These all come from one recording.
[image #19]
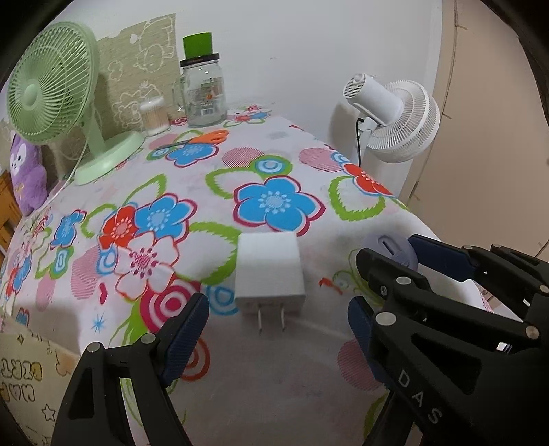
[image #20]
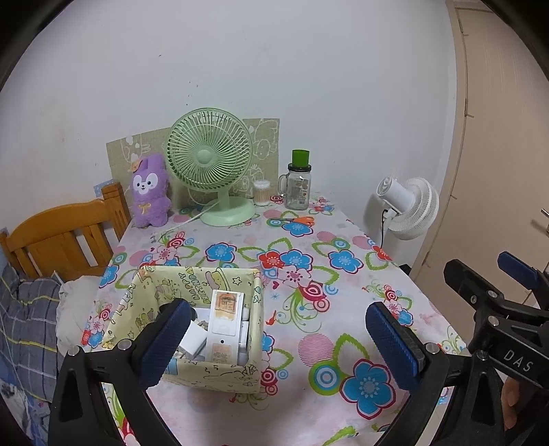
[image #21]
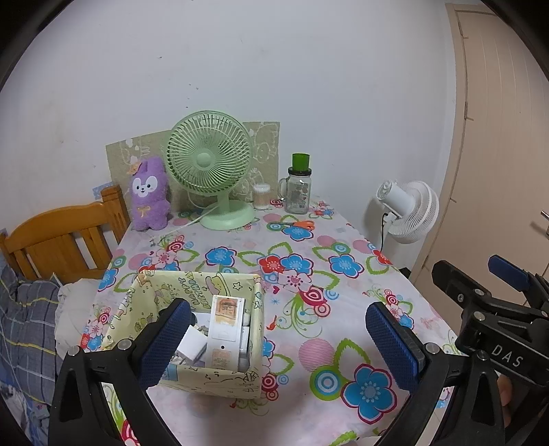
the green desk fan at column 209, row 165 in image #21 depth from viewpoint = 43.5 cm
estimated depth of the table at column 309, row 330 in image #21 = 32.2 cm
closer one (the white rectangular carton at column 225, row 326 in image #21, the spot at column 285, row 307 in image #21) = the white rectangular carton at column 225, row 326 in image #21
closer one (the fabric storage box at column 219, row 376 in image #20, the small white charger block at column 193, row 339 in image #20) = the fabric storage box
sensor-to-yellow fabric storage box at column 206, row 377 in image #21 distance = 16.6 cm
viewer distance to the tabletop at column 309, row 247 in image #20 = 50.2 cm
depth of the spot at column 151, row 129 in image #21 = 50.6 cm
